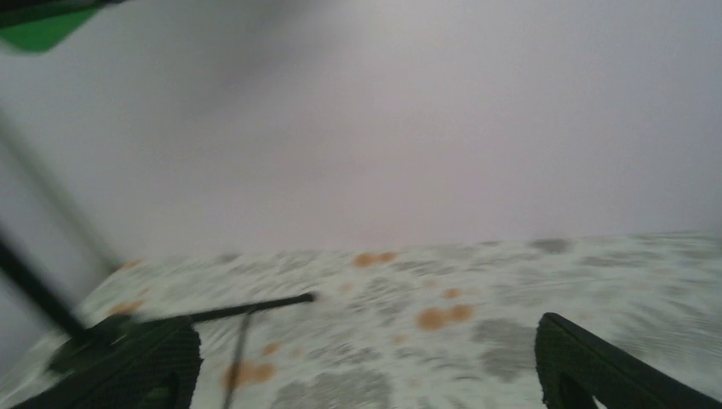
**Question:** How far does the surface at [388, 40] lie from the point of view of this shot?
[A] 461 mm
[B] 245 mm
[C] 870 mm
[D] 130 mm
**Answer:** A

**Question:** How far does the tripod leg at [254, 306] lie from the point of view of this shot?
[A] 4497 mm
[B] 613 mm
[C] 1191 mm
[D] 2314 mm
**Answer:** B

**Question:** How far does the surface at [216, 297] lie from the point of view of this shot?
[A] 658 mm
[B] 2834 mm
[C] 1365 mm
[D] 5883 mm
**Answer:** A

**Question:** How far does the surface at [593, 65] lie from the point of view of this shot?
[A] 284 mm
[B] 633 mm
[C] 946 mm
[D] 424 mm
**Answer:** D

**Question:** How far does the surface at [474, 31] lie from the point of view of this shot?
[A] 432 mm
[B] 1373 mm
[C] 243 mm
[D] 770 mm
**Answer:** A

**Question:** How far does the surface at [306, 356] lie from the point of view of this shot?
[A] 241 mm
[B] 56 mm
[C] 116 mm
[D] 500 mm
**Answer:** D

